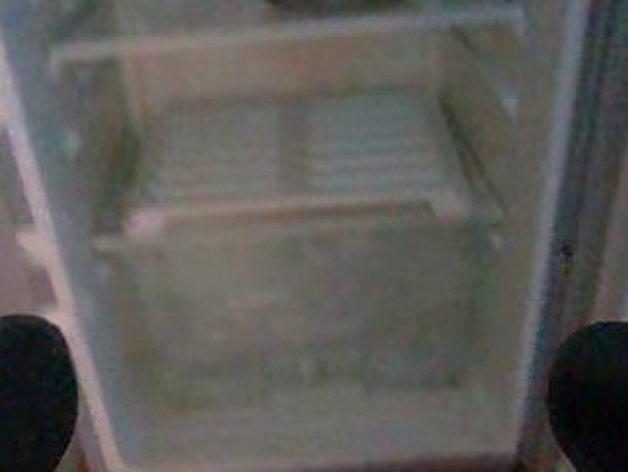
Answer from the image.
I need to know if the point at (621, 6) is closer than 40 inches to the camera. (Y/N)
Y

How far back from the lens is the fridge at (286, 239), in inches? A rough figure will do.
30 inches

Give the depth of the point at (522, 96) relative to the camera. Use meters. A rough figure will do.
0.65 meters

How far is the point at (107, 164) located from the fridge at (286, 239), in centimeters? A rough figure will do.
19 centimeters

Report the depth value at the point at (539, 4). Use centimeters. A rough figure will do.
61 centimeters

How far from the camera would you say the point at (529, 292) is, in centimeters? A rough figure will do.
67 centimeters

